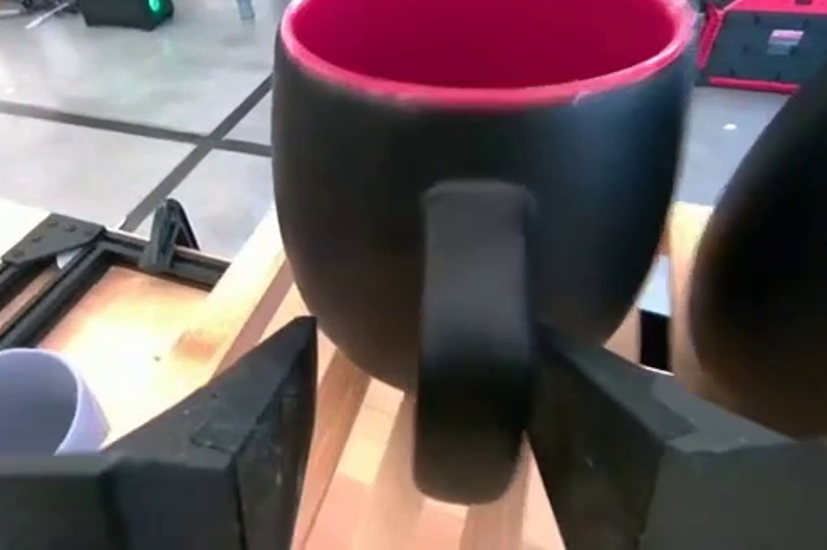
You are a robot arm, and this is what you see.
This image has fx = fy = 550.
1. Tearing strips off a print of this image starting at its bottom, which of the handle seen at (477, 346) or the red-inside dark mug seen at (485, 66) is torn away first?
the handle
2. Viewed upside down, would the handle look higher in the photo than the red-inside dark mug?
yes
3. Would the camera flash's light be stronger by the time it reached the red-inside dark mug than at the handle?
no
